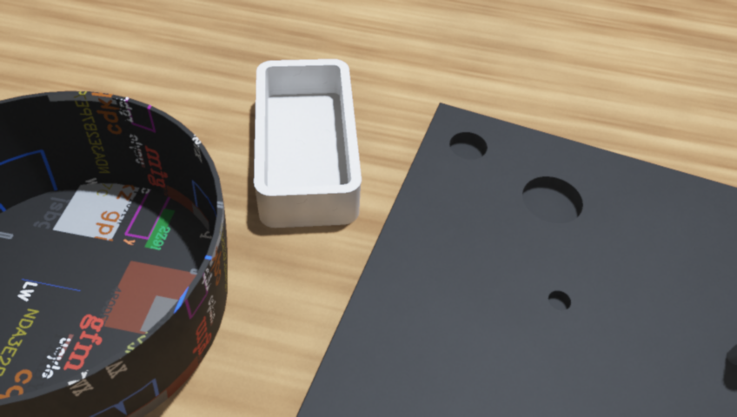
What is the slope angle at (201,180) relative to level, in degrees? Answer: 85 degrees
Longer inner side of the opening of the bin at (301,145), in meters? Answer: 0.073 meters
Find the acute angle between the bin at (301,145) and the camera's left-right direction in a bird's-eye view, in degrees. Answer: 85 degrees
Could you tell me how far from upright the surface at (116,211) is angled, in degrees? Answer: 90 degrees
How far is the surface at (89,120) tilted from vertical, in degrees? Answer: 4 degrees
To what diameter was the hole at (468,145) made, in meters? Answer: 0.017 meters
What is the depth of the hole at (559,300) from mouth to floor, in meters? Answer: 0.005 meters
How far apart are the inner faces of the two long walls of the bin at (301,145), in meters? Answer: 0.035 meters
